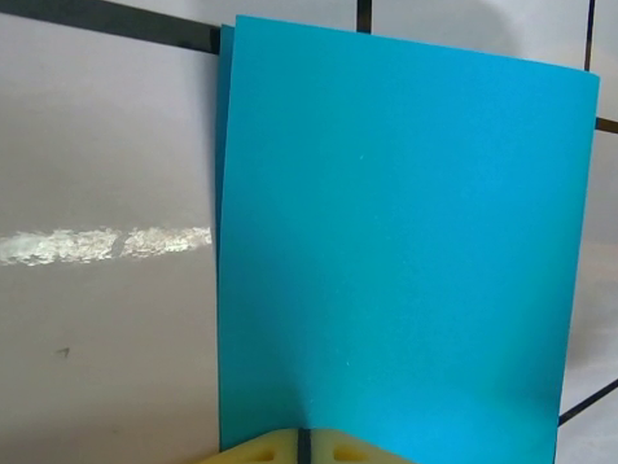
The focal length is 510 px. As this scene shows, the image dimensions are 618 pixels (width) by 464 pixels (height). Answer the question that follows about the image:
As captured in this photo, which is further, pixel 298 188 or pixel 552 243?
pixel 552 243

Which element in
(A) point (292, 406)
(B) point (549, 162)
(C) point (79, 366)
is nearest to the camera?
(C) point (79, 366)

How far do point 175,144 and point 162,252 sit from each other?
15 millimetres

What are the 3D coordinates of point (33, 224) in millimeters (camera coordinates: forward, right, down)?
(62, -34, -1)

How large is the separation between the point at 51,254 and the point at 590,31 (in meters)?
0.166

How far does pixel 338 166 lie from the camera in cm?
8.6

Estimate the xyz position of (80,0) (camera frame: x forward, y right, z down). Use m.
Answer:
(0.064, -0.028, -0.028)

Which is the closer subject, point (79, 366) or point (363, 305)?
point (79, 366)

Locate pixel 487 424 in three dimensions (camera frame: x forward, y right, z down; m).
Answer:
(0.115, 0.041, 0.044)

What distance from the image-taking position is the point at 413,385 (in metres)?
0.101

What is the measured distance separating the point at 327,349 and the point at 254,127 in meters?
0.040

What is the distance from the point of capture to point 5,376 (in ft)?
0.198

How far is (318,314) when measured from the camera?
0.088 m

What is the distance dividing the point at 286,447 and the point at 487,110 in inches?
2.83

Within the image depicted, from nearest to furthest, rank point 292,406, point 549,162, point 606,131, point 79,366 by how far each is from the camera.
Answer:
point 79,366
point 292,406
point 549,162
point 606,131

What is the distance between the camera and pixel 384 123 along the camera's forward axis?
0.089 meters

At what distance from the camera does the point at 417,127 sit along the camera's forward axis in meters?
0.093

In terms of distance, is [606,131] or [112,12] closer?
[112,12]

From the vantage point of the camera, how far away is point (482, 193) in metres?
0.103

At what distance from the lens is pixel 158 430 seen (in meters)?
0.074

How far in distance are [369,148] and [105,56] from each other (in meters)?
0.043

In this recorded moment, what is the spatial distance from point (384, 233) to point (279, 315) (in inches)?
0.95

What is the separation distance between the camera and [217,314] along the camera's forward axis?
3.15 inches
